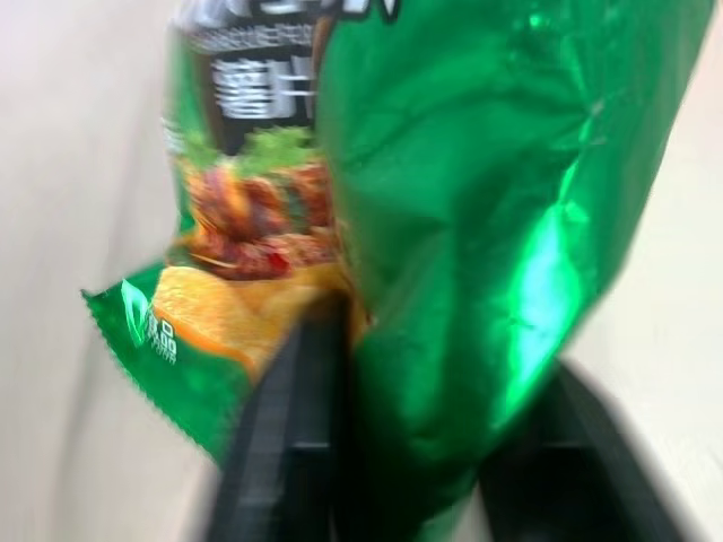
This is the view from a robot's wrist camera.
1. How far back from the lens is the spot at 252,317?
Somewhere near 0.10 m.
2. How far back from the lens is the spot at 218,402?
Somewhere near 0.10 m.
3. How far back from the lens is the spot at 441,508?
Somewhere near 0.06 m.
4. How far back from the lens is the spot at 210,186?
Somewhere near 0.11 m.
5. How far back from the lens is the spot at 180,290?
Somewhere near 0.11 m.
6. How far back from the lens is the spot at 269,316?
Somewhere near 0.10 m.
